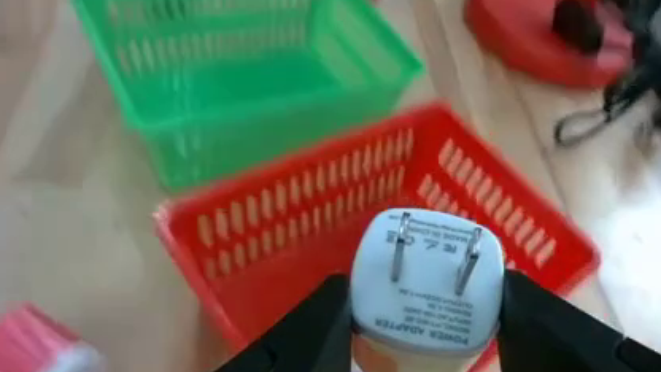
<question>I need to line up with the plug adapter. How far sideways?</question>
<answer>0.004 m to the left</answer>
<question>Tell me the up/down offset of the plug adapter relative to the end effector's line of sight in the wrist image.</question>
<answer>0.005 m up</answer>
